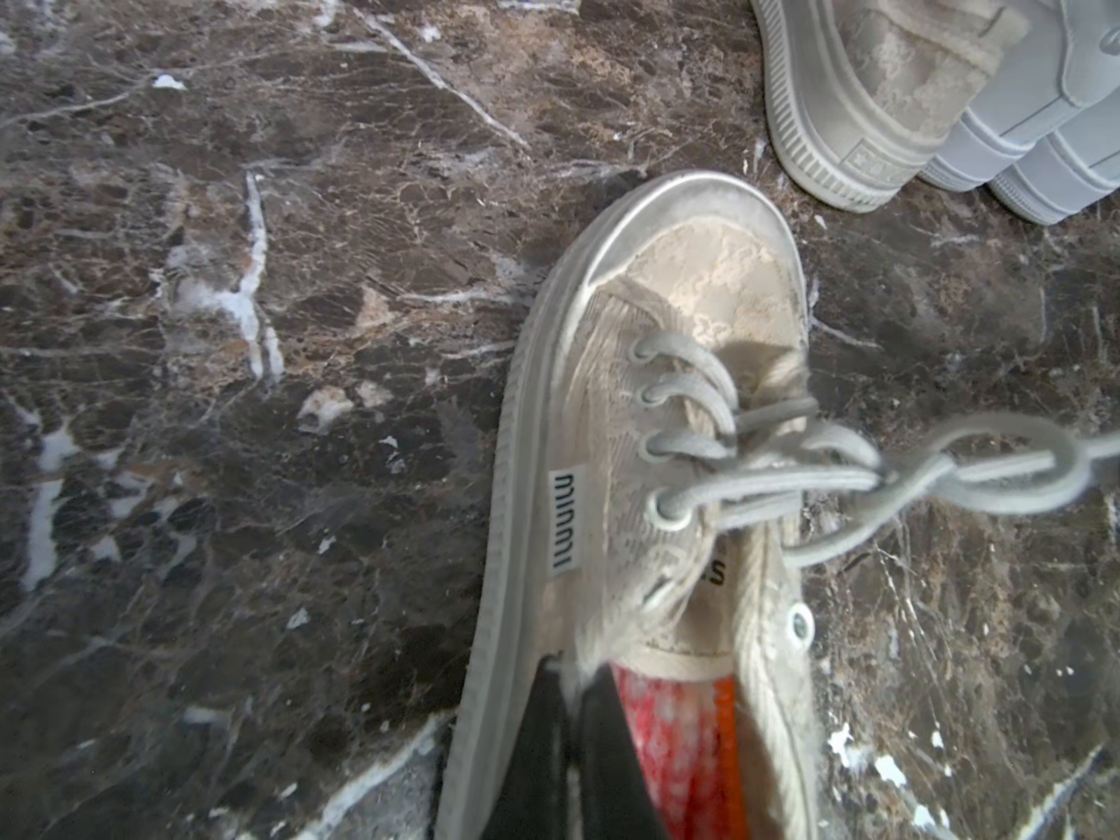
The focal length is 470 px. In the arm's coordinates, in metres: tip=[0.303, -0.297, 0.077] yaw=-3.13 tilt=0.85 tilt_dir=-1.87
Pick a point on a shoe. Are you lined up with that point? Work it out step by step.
Shoe: pixel (1089, 45)
Going straight down, the gripper lands at: (499, 640)
Error right in the image ~ 0.245 m
Error up in the image ~ 0.234 m
Image right, in the arm's axes = (cos(yaw), sin(yaw)) = (cos(-3.13), sin(-3.13)) = (-1.000, -0.012)
Image up, in the arm's axes = (-sin(yaw), cos(yaw)) = (0.012, -1.000)
Move = error right * image right + error up * image up = 0.245 * (-1.000, -0.012) + 0.234 * (0.012, -1.000) = (-0.242, -0.237) m
Goal = tip + move = (0.303, -0.297) + (-0.242, -0.237) = (0.061, -0.534) m
Distance to move = sqrt((-0.242)**2 + (-0.237)**2) = 0.339 m
Lined up (within 0.02 m)? 0.339 >= 0.02, so no
